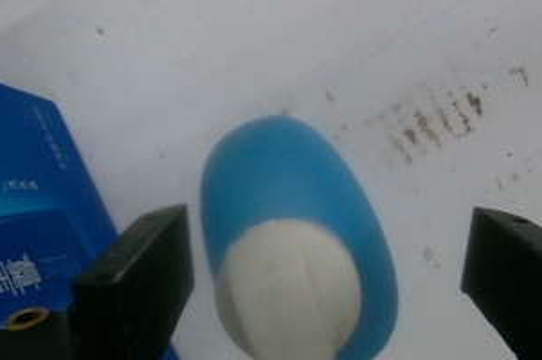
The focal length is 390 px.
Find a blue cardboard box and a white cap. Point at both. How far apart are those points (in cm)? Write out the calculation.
Blue cardboard box: at (9, 225), depth ~ 19.9 cm
White cap: at (289, 294), depth ~ 7.7 cm
Offset across the image ~ 14.4 cm
Depth offset = 19.9 - 7.7 = 12.2 cm
Total distance = sqrt(offset across the image**2 + depth offset**2) = sqrt(14.4**2 + 12.2**2) = 18.9 cm
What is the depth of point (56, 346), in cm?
6.1
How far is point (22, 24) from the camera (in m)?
0.287
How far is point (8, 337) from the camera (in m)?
0.063
